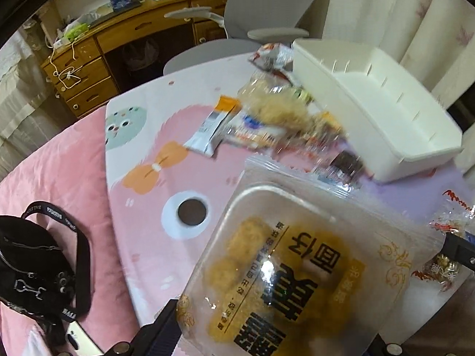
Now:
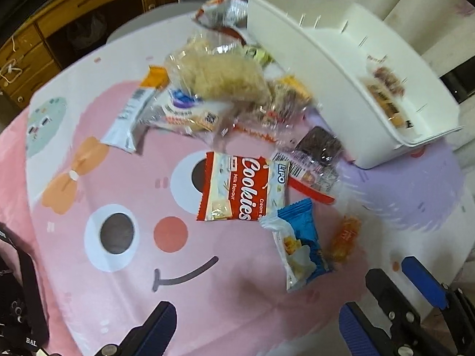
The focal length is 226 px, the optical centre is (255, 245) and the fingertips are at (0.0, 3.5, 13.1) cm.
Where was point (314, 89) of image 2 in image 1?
[343, 123]
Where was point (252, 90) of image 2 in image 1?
[299, 122]
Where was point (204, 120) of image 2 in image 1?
[266, 139]
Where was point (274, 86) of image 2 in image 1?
[315, 119]
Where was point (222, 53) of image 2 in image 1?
[278, 92]
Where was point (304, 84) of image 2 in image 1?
[336, 118]
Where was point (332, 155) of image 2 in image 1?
[356, 170]
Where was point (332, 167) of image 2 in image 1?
[356, 180]
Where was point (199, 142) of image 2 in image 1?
[261, 155]
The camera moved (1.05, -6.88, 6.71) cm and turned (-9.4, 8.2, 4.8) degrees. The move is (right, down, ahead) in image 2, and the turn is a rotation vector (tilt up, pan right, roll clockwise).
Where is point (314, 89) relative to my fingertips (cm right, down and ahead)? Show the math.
In image 1: (343, 123)
Lens distortion: too large to triangulate
Estimated depth ≈ 21.3 cm
Right of the camera ≈ 6.9 cm
Down from the camera ≈ -18.3 cm
From the fingertips = (right, down, depth) - fingertips = (6.9, -18.3, 21.3) - (0.0, 3.5, 13.1) = (6.9, -21.8, 8.2) cm
Is that point where the fingertips would close? no
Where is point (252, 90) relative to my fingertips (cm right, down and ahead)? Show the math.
In image 1: (299, 122)
Lens distortion: too large to triangulate
Estimated depth ≈ 18.1 cm
Right of the camera ≈ -0.4 cm
Down from the camera ≈ -14.9 cm
From the fingertips = (right, down, depth) - fingertips = (-0.4, -14.9, 18.1) - (0.0, 3.5, 13.1) = (-0.4, -18.4, 5.0) cm
Is that point where the fingertips would close? no
